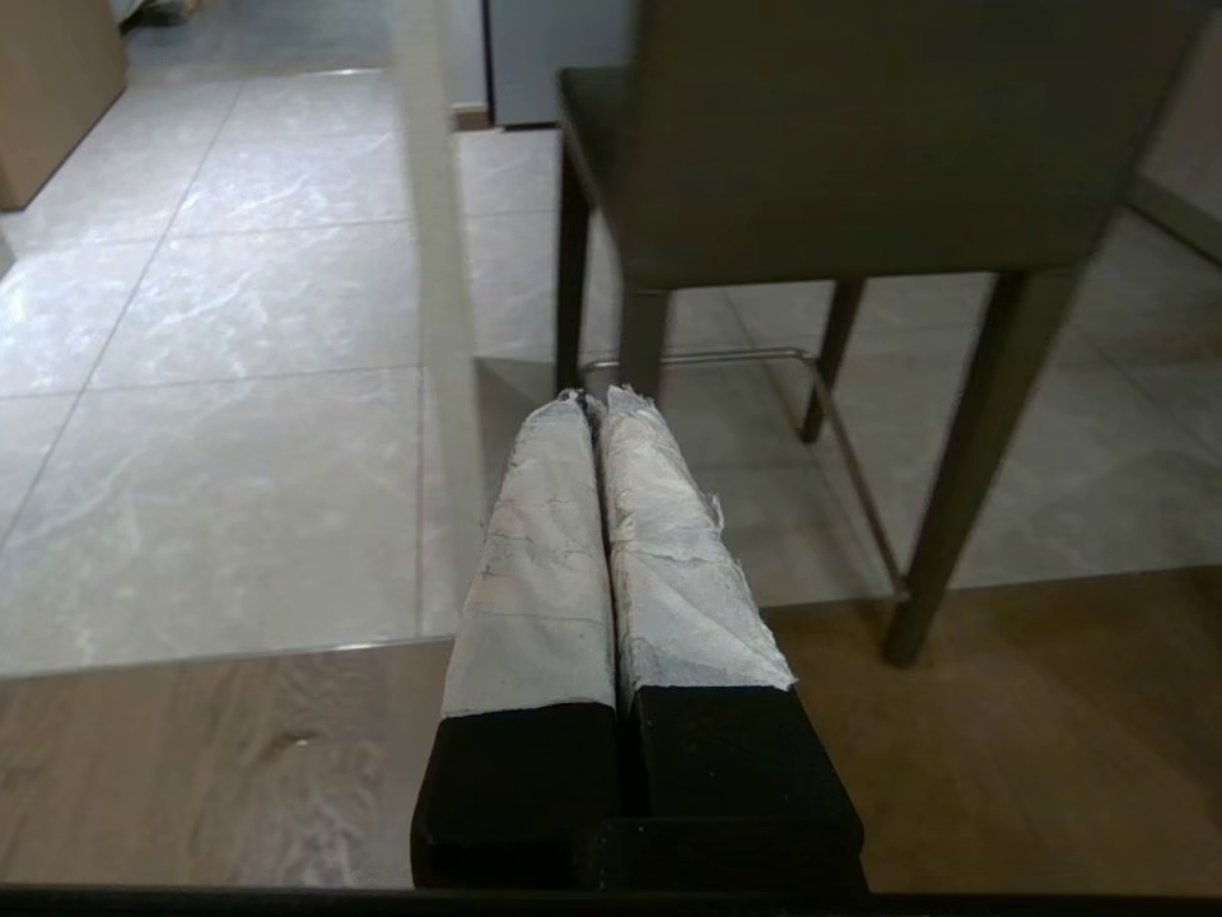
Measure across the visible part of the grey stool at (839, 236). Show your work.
Real size ≈ 51.1 cm
Edges: (561, 111), (1055, 334)
Apparent size = √((1055 - 561)² + (334 - 111)²) = 542 px
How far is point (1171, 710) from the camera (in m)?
0.963
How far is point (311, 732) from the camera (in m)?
0.975
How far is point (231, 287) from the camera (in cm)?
176.3
